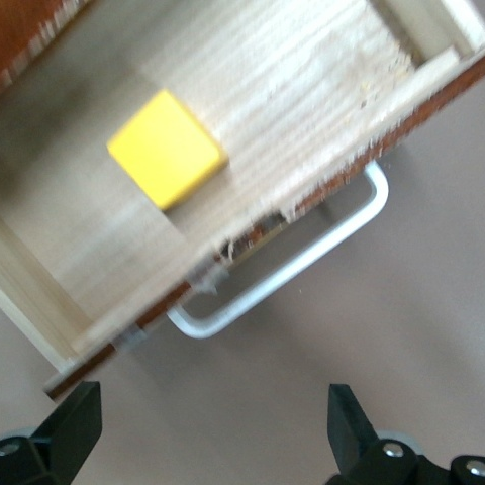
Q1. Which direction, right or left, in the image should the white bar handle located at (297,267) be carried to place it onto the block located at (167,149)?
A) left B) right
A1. A)

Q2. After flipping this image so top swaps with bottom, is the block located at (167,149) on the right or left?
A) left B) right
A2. A)

